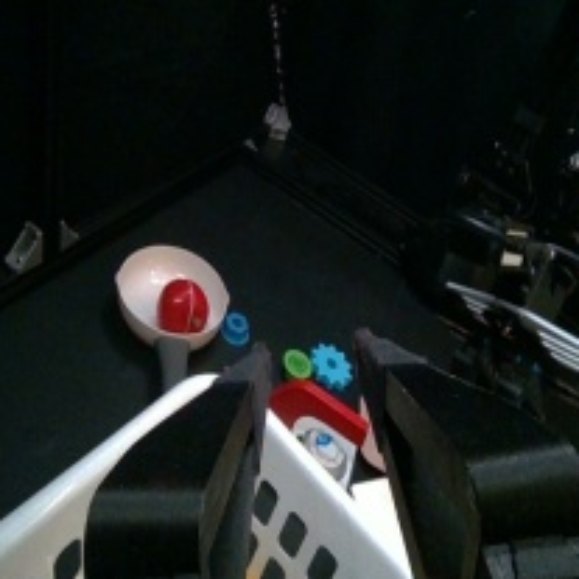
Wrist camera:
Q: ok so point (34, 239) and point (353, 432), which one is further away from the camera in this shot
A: point (34, 239)
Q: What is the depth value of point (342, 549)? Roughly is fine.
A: 28 centimeters
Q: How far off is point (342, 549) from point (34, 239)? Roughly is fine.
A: 41 centimeters
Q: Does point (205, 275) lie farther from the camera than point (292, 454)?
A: yes
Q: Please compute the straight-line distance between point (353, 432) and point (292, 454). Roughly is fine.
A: 11 centimeters
